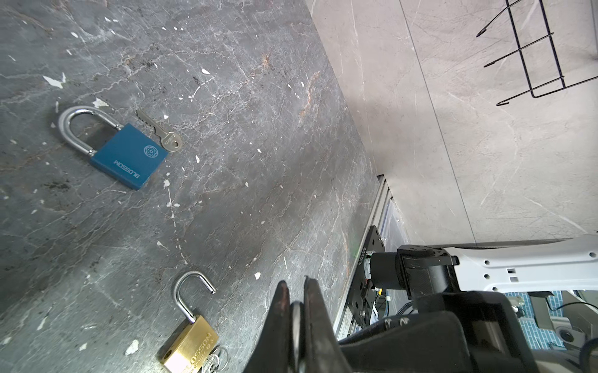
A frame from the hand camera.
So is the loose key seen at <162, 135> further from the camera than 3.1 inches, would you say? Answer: Yep
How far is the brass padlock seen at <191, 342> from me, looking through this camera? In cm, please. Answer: Approximately 16.5 centimeters
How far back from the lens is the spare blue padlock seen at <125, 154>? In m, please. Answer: Approximately 0.155 meters
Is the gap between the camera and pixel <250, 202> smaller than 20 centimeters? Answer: Nope
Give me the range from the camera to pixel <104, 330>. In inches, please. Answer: Approximately 5.4 inches
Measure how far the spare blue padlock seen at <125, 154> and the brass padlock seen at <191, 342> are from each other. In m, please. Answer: Approximately 0.144 meters
